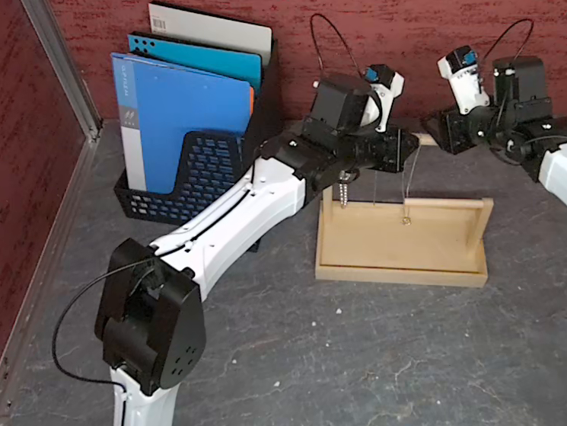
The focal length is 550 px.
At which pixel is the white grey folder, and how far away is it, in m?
(207, 30), 0.997 m
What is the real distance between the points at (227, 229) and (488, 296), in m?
0.590
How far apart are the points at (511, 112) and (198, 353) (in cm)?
46.8
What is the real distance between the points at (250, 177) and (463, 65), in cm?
36.3
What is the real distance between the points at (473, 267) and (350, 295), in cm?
23.1
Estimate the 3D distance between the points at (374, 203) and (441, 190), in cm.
18.0
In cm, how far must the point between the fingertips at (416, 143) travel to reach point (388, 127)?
10.8
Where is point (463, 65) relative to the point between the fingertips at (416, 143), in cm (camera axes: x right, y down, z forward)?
5.6, -10.7, -6.4
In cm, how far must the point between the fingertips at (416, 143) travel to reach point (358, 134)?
14.7
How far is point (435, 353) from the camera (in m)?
0.905
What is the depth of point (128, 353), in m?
0.525
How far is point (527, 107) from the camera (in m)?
0.697
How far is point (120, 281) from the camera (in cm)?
51.0
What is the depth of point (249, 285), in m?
0.985
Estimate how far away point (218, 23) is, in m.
0.981
